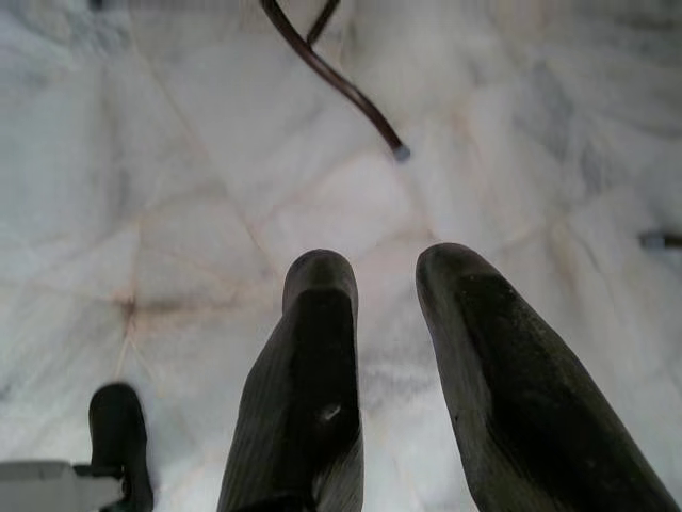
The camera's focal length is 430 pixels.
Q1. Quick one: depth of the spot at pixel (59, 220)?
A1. 68.7 centimeters.

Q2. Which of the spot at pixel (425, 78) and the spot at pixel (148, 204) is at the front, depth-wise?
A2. The spot at pixel (148, 204).

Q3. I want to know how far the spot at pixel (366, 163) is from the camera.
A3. 74.6 centimeters.

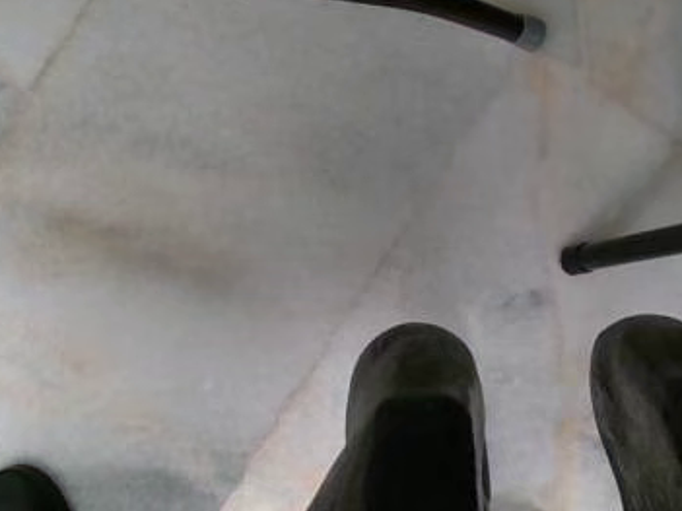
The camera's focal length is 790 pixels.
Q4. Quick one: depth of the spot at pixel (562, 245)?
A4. 64.7 centimeters.

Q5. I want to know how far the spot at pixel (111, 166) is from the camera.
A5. 68.2 centimeters.

